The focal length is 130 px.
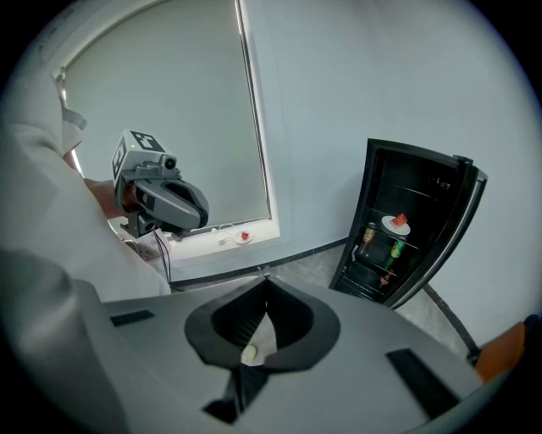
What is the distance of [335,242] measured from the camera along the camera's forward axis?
1.238 metres

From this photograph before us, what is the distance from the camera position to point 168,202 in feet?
0.389

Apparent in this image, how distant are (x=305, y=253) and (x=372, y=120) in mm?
1305

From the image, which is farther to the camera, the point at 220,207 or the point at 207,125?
the point at 220,207

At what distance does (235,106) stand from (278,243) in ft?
3.413

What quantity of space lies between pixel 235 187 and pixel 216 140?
356 mm

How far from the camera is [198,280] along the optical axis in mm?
1041

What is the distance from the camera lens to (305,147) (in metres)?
0.717

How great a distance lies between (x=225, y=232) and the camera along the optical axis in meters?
1.088

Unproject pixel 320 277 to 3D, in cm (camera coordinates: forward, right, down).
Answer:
(101.3, 43.1, 54.3)

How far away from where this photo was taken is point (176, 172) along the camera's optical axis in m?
0.176

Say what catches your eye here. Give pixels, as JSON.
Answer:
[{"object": "plate", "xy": [400, 230]}]

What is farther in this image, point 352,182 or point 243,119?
point 352,182

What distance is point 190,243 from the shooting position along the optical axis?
1.031m

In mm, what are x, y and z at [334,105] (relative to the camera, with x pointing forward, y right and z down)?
(626, 412, -710)

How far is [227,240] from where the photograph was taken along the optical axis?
101.2cm

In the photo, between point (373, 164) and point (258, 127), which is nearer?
point (373, 164)

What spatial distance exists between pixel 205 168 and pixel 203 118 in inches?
13.07
